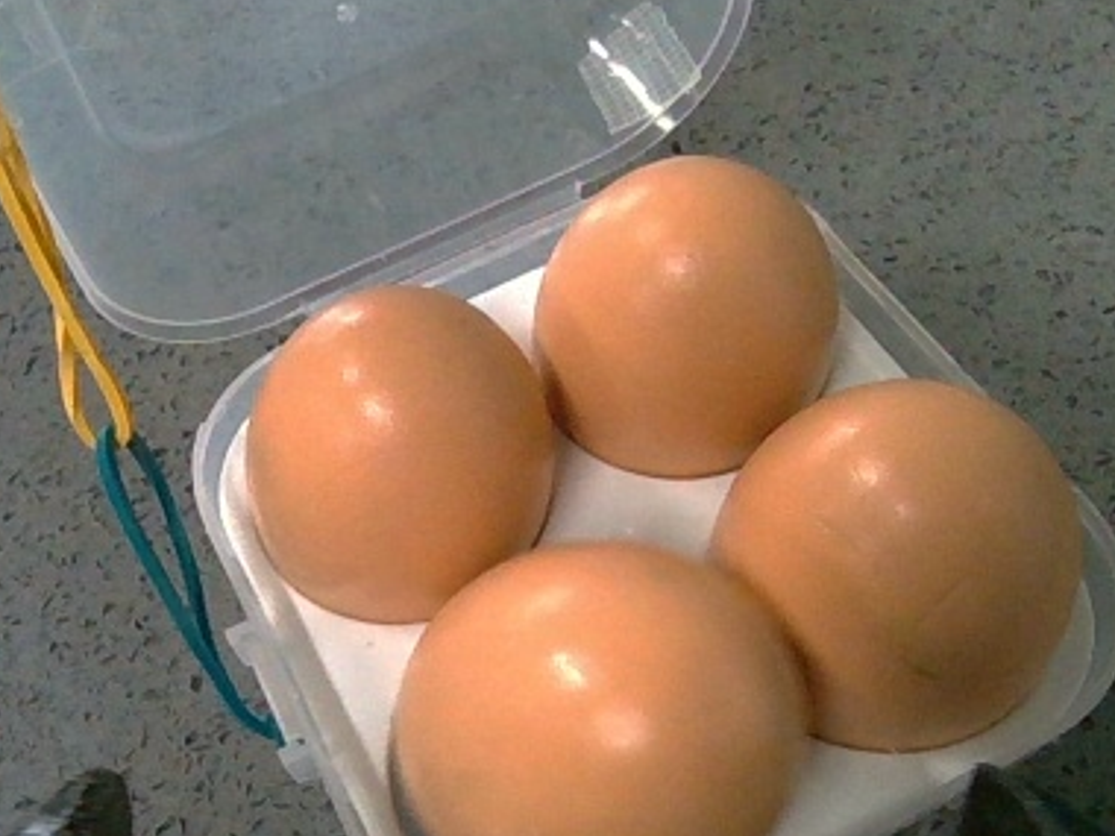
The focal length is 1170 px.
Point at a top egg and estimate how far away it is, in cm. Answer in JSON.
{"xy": [403, 432], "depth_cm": 13.6}
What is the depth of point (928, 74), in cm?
23.8
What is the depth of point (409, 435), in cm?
13.6
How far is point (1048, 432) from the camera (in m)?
0.193
